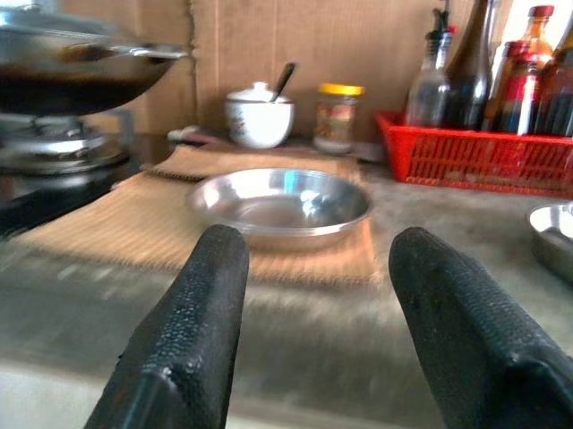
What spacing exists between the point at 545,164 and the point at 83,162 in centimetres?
61.5

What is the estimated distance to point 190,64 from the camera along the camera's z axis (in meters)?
0.723

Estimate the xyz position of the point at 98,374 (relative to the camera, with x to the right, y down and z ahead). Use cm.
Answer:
(-14.5, 12.6, 27.7)

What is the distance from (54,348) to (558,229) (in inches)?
17.25

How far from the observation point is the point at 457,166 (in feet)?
1.661

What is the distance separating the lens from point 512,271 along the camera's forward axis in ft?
0.971

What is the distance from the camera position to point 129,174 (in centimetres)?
47.1

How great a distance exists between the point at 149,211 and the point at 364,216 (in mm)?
203

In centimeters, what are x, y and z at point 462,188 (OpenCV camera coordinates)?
(24.7, -3.1, 51.5)

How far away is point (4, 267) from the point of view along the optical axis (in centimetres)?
26.0

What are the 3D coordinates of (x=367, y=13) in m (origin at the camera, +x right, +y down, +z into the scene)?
(0.140, -0.346, 0.640)

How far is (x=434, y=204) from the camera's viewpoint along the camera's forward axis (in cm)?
44.3

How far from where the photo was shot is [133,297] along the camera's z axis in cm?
24.1

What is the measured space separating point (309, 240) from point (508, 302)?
214mm

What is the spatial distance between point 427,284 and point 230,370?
0.045 m

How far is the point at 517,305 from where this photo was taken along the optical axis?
64mm

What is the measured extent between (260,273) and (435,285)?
0.189 m

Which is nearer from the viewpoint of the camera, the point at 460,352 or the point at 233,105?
the point at 460,352

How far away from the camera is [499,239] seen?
353 mm

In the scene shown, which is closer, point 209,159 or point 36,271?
point 36,271

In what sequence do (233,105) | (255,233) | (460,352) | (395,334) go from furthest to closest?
1. (233,105)
2. (255,233)
3. (395,334)
4. (460,352)

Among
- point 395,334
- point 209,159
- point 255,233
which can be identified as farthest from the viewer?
point 209,159

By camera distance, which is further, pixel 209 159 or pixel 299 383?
pixel 209 159
